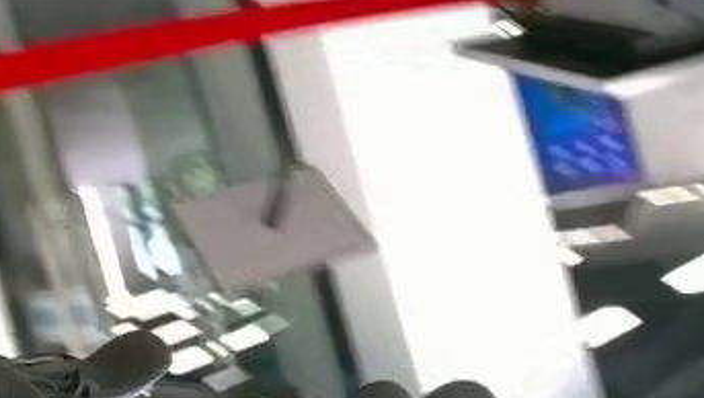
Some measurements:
<question>Depth reading at the spot at pixel column 429, row 232 in metres? A rough figure will do.</question>
<answer>The camera's distance to the spot at pixel column 429, row 232 comes out to 3.5m.</answer>
<question>I'd like the distance from the camera to the spot at pixel column 491, row 251. Report lengths in metres. A rough figure will do.</question>
<answer>The distance from the camera to the spot at pixel column 491, row 251 is 3.6m.</answer>
<question>Estimate depth: the spot at pixel column 386, row 44. Report lengths in metres. A rough figure will do.</question>
<answer>Along the camera's viewing axis, the spot at pixel column 386, row 44 is 3.5m out.</answer>
<question>How far is the spot at pixel column 74, row 282 from where the picture was taken in metres? A rough figure will do.</question>
<answer>The photo places the spot at pixel column 74, row 282 at a depth of 3.0m.</answer>
<question>Which one is farther, camera-wise: the spot at pixel column 239, row 273 or the spot at pixel column 29, row 66?</question>
<answer>When the spot at pixel column 239, row 273 and the spot at pixel column 29, row 66 are compared by camera distance, the farther is the spot at pixel column 239, row 273.</answer>
<question>Are the camera and the spot at pixel column 520, row 275 more than 2m apart? Return a boolean.</question>
<answer>True</answer>
<question>Measure how far the spot at pixel column 74, row 282 and the spot at pixel column 491, row 251 are from each other. Report lengths in metres. A rough figure will do.</question>
<answer>The real-world distance between the spot at pixel column 74, row 282 and the spot at pixel column 491, row 251 is approximately 1.6m.</answer>
